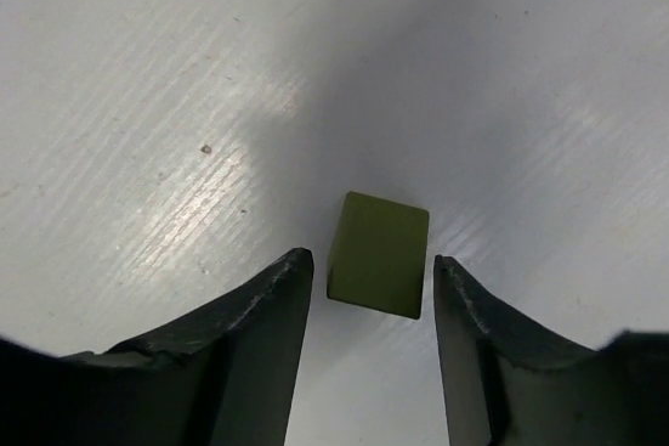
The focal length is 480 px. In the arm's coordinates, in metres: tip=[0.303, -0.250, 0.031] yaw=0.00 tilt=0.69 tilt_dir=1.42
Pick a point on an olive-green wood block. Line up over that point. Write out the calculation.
Olive-green wood block: pixel (379, 257)
Spot straight below the gripper: (369, 264)
Offset right in the picture ≈ 0.004 m
Offset up in the picture ≈ 0.002 m
Picture right, in the arm's axes = (cos(yaw), sin(yaw)) = (cos(0.00), sin(0.00)) = (1.000, 0.000)
Picture up, in the arm's axes = (-sin(yaw), cos(yaw)) = (0.000, 1.000)
Move = offset right * picture right + offset up * picture up = 0.004 * (1.000, 0.000) + 0.002 * (0.000, 1.000) = (0.004, 0.002) m
Target = tip + move = (0.303, -0.250) + (0.004, 0.002) = (0.307, -0.248) m
Distance to move = sqrt(0.004^2 + 0.002^2) = 0.004 m
Already lined up (within 0.02 m)? 0.004 < 0.02, so yes
